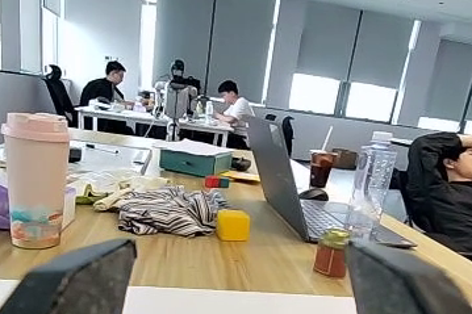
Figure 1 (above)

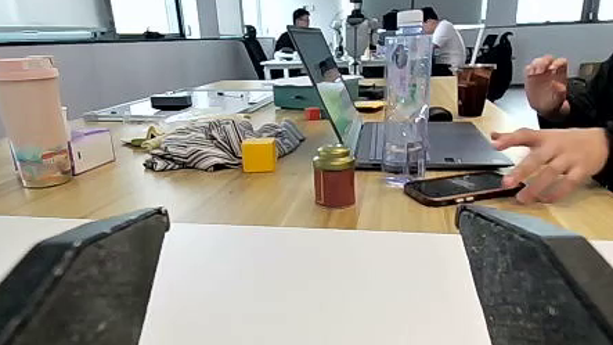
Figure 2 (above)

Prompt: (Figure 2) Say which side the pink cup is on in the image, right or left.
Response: left

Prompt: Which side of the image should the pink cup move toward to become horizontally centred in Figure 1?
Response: right

